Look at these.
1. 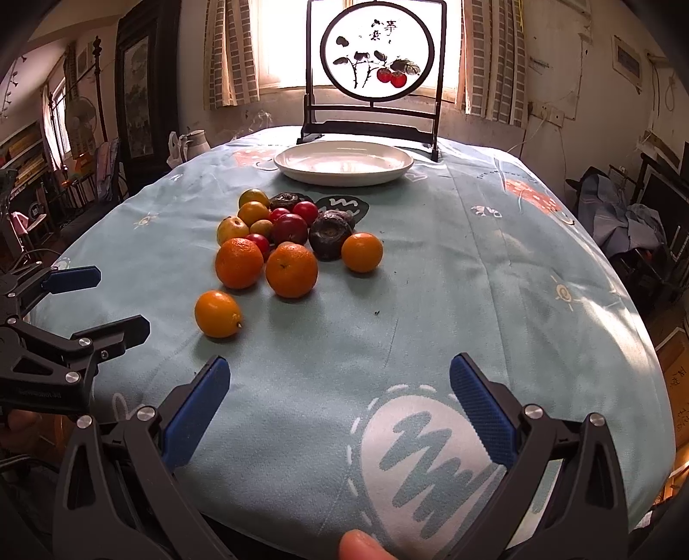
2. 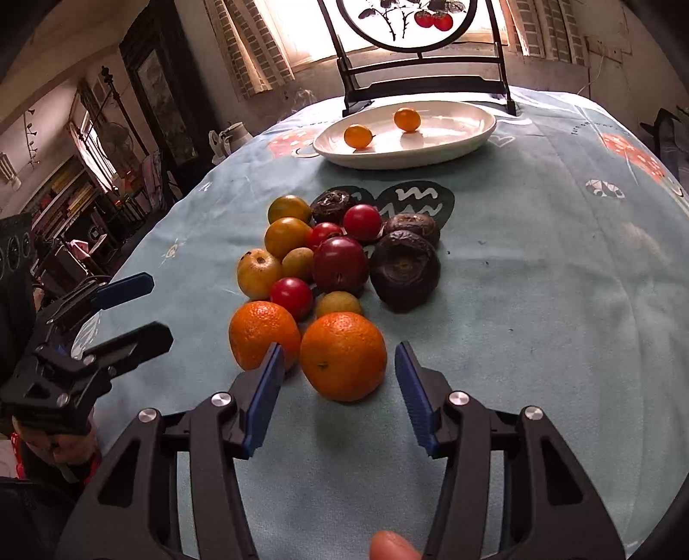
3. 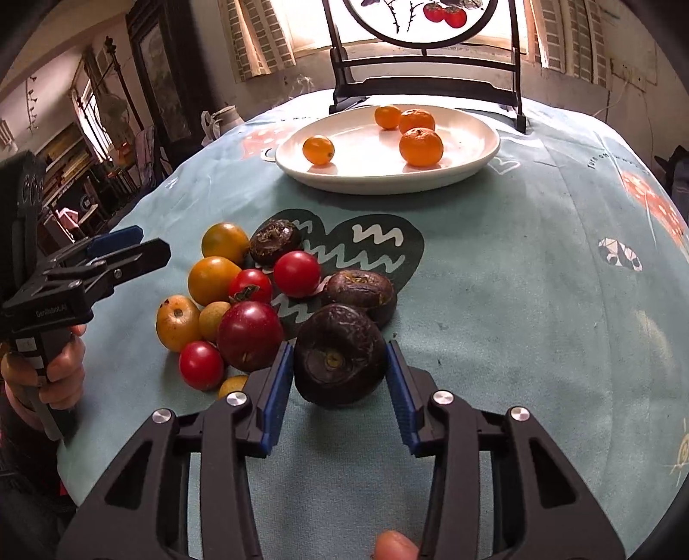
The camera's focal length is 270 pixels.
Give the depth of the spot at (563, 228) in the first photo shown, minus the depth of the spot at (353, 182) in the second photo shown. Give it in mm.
46

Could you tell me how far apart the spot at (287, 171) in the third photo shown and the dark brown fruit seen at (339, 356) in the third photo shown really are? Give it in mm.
186

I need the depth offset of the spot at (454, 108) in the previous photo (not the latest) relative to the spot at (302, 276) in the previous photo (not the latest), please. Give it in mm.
142

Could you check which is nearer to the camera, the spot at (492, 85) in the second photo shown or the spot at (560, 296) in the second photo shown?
spot at (560, 296) in the second photo shown

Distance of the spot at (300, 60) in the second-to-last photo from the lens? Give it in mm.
950

